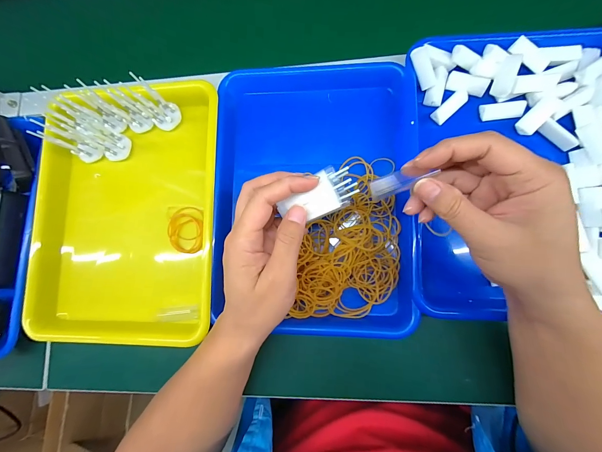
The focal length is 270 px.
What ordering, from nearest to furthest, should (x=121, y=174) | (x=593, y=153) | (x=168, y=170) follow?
1. (x=593, y=153)
2. (x=121, y=174)
3. (x=168, y=170)

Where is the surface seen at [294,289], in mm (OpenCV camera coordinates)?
(-5, 55, 237)

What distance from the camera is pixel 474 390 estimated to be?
12.24 inches

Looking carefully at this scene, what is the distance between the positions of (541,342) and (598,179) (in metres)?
0.210

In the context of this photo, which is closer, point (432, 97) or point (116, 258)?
point (432, 97)

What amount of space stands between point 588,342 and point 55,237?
592mm

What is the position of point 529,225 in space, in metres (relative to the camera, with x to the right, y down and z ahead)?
(0.162, 0.000, 0.192)

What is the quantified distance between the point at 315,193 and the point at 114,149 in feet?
1.001

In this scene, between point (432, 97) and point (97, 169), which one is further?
point (97, 169)

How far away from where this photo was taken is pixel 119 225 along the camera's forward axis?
450 mm

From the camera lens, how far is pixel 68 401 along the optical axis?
2.212 ft

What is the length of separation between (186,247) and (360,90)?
306mm

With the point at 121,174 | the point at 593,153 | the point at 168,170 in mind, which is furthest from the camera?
the point at 168,170

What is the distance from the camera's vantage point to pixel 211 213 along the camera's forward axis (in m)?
0.333

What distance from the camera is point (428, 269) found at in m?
0.334

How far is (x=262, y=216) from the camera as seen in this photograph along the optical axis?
0.757 ft

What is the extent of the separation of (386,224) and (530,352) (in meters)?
0.180

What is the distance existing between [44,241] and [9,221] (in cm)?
5.1

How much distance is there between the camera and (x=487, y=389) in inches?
12.10

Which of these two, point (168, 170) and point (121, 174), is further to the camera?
point (168, 170)

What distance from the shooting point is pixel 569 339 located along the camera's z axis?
21.6 cm

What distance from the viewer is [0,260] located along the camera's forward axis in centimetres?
35.3

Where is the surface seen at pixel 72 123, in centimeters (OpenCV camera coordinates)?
(-30.6, -13.7, 36.4)
